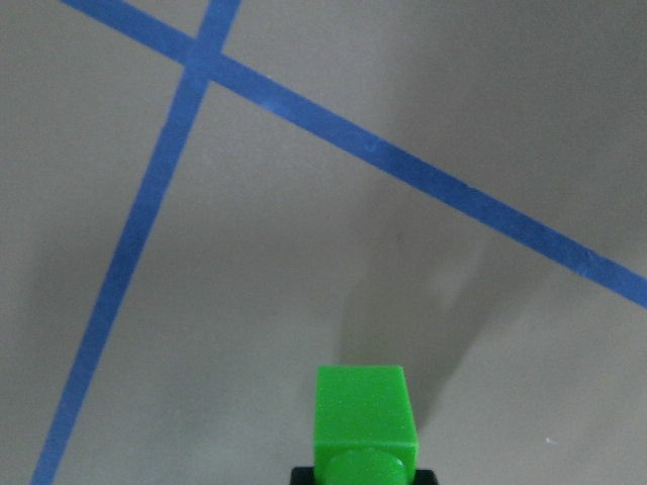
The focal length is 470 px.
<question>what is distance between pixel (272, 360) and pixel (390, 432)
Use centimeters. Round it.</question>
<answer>Around 7 centimeters, point to point.</answer>
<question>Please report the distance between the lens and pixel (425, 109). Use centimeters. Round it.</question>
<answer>Roughly 16 centimeters.</answer>
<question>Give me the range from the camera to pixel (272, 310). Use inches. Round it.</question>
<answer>About 7 inches.</answer>
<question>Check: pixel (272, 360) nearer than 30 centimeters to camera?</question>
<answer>Yep</answer>
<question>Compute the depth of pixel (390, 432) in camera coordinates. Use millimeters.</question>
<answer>I'd say 137 millimeters.</answer>
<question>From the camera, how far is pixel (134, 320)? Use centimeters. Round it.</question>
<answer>It's roughly 20 centimeters from the lens.</answer>
